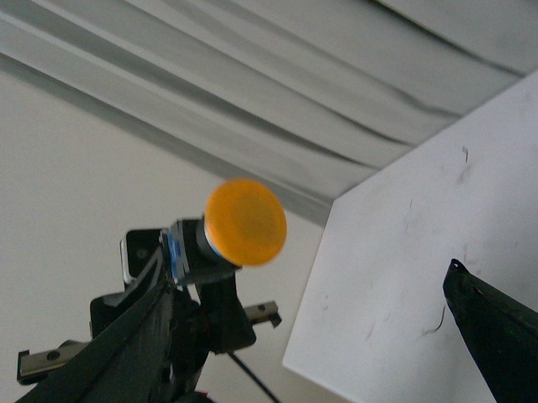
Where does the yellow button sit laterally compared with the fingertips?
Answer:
1.9 cm left
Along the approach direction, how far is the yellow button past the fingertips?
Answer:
Approximately 4.5 cm
